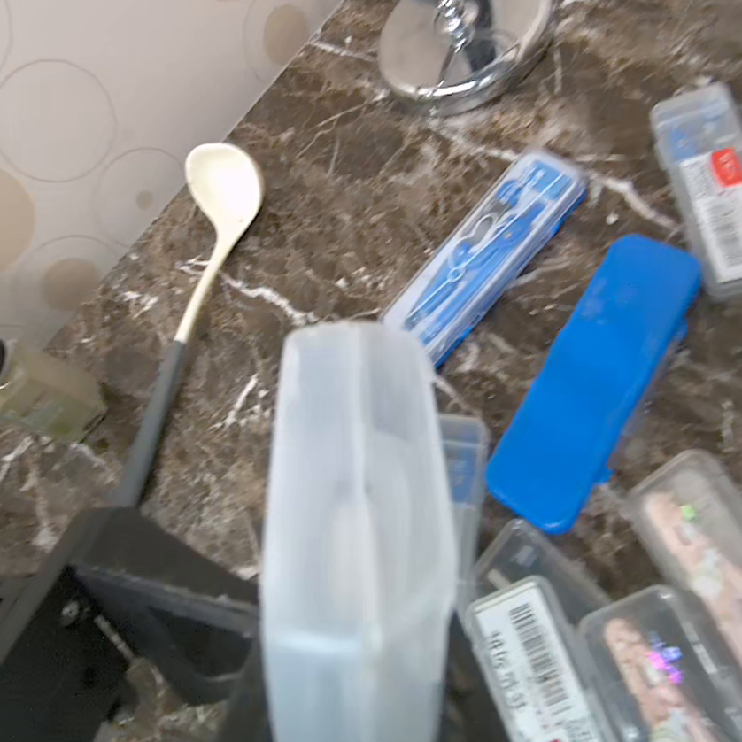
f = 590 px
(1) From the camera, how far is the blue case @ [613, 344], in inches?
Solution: 12.5 in.
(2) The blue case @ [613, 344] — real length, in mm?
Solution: 158 mm.
